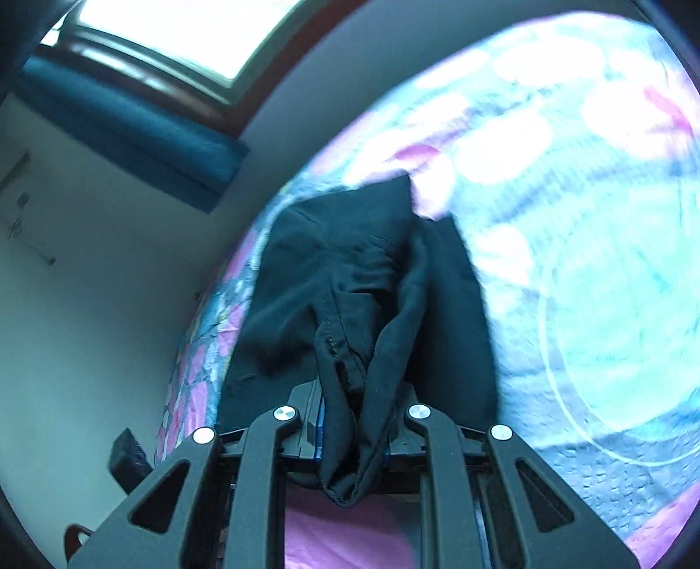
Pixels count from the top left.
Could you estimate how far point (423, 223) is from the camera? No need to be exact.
21 cm
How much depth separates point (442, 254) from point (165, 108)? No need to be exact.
32 cm
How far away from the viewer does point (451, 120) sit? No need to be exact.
25 cm
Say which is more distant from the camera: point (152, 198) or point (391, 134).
point (152, 198)
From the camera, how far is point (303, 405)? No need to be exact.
9 cm
